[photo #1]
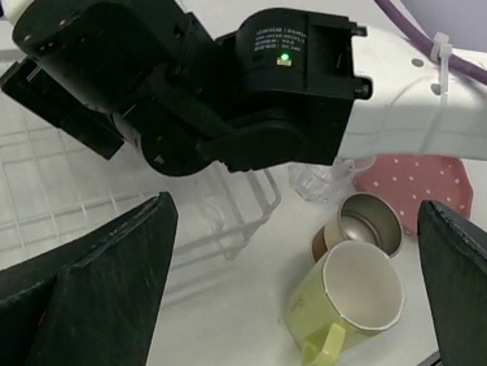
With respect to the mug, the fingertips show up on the left side of the frame.
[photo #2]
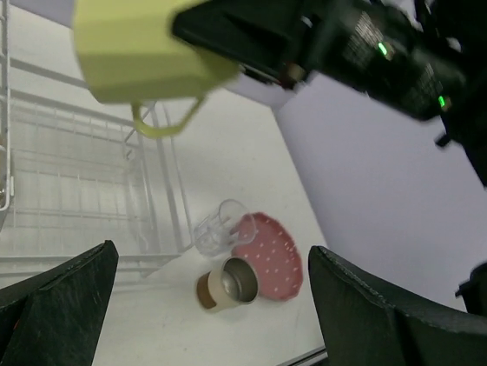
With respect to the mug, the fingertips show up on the right side of the frame.
